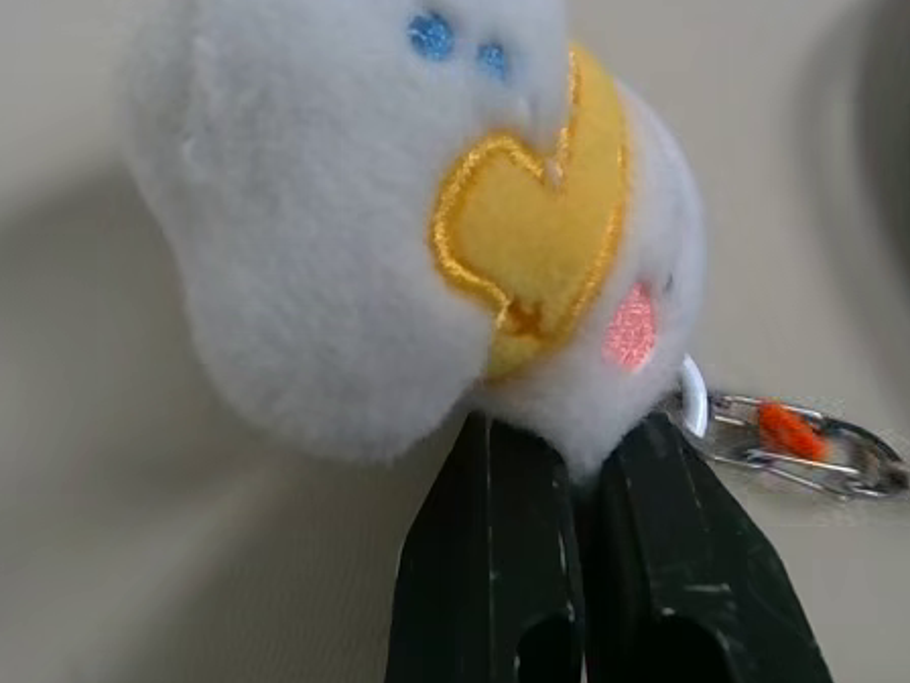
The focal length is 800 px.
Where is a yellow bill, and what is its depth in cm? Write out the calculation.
Pixel: (539, 230)
Edge pixels: (472, 148), (601, 280)
Apparent span = √((601 − 472)² + (280 − 148)²) = 185 px
Physical span ≈ 1.7 cm
Distance = focal length × physical span / apparent span = 800 × 1.7 / 185 = 7.4 cm
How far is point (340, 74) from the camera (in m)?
0.061
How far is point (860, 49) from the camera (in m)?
0.142
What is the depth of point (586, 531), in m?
0.075
